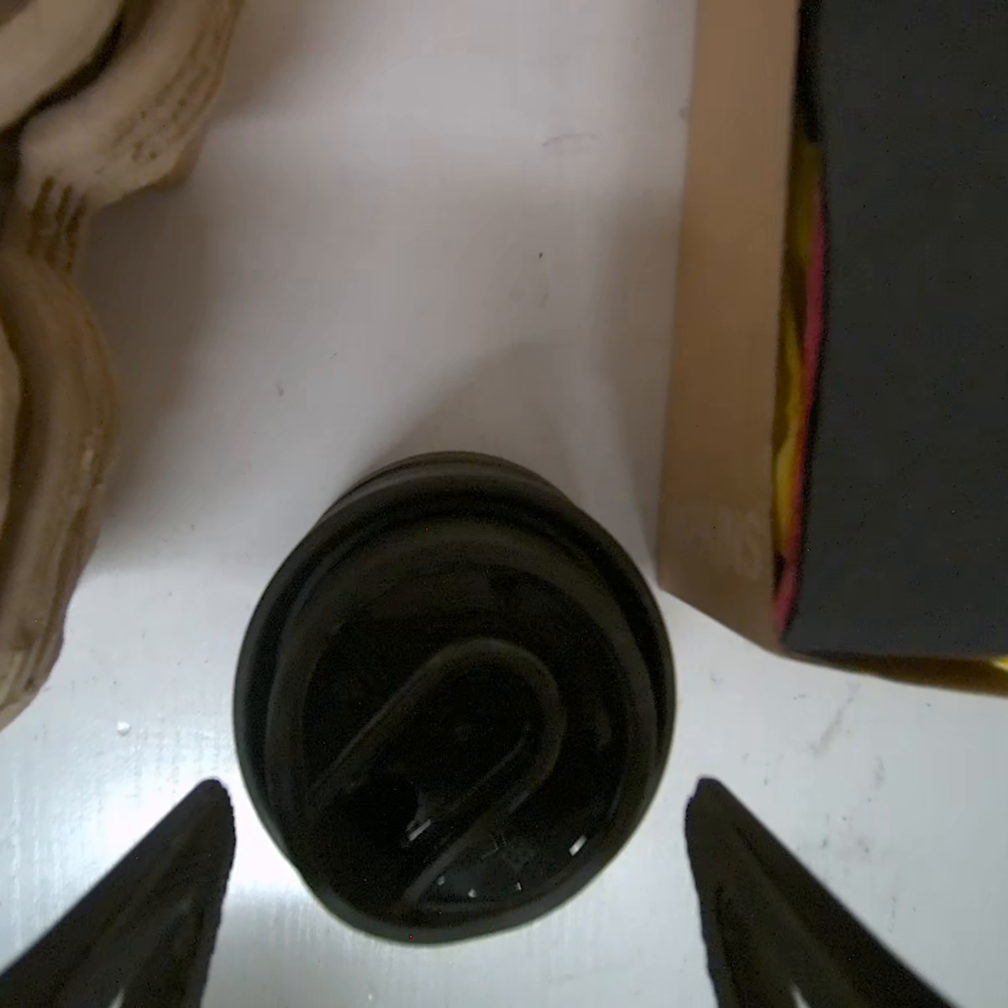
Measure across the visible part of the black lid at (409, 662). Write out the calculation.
True size ≈ 7.8 cm
Edges: (296, 549), (607, 860)
Size in pixels = √((607 - 296)² + (860 - 549)²) = 440 px
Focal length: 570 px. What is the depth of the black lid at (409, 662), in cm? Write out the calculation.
Distance from the camera = focal length × true size / size in pixels = 570 × 7.8 / 440 = 10.1 cm
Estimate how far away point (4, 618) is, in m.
0.10
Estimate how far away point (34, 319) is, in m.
0.10
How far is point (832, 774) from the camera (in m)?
0.16
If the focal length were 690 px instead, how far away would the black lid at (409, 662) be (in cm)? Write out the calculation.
Distance from the camera = focal length × true size / size in pixels = 690 × 7.8 / 440 = 12.2 cm
